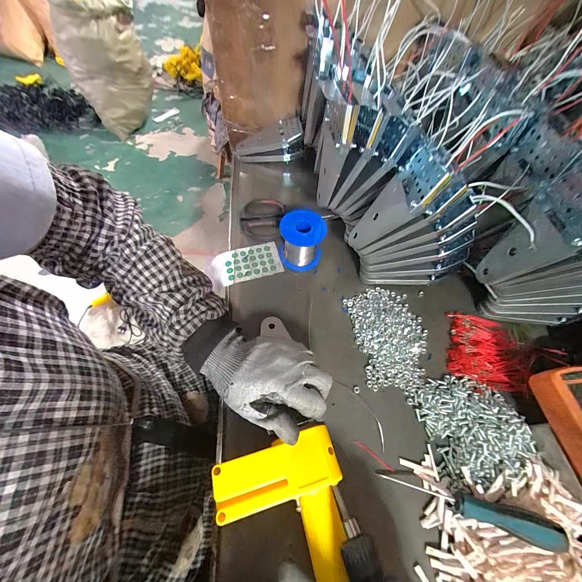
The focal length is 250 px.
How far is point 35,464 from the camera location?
14.7cm

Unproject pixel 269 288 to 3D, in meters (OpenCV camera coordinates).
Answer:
(-0.032, -0.003, 0.379)

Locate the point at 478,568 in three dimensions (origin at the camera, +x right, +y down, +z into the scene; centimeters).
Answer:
(17.0, 25.2, 23.1)

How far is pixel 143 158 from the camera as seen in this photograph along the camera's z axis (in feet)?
6.605

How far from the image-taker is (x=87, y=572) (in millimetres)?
189

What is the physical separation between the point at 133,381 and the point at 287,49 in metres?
0.540

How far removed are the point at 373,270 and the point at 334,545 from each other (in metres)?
0.294

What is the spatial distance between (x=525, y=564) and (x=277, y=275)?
15.26 inches

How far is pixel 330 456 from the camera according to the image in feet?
0.784

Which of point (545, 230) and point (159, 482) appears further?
point (159, 482)

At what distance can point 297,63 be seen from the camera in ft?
1.388

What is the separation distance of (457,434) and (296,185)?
45.7cm

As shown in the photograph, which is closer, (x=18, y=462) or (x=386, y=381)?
(x=18, y=462)

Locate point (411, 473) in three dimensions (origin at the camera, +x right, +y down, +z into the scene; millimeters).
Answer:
(129, 197, 275)

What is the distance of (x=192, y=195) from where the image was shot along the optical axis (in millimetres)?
1676

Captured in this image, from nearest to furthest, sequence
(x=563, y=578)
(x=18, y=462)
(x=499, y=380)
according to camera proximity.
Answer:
(x=18, y=462) → (x=563, y=578) → (x=499, y=380)

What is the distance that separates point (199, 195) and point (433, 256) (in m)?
1.638

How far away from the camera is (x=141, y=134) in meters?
2.054

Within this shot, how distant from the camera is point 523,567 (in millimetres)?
227

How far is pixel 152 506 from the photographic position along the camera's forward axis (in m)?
0.281

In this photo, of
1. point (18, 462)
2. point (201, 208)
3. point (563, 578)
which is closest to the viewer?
point (18, 462)

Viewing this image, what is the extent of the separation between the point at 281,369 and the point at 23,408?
176 mm

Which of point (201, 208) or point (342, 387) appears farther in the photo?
point (201, 208)
